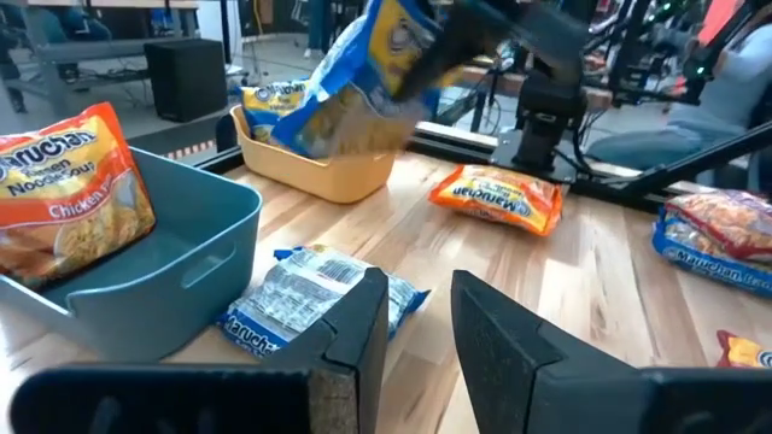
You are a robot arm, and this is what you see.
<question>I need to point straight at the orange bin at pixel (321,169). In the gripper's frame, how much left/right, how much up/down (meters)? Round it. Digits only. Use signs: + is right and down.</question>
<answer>(-0.09, 0.04)</answer>
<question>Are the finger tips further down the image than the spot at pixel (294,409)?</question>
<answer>no</answer>
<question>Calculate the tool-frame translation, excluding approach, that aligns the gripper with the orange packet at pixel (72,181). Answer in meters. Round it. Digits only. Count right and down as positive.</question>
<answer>(-0.27, 0.02)</answer>
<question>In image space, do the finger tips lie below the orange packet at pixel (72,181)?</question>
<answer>yes</answer>
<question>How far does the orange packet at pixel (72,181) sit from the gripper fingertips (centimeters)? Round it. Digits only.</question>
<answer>34</answer>
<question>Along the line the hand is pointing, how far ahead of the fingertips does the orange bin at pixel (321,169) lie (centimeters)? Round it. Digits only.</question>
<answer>35</answer>
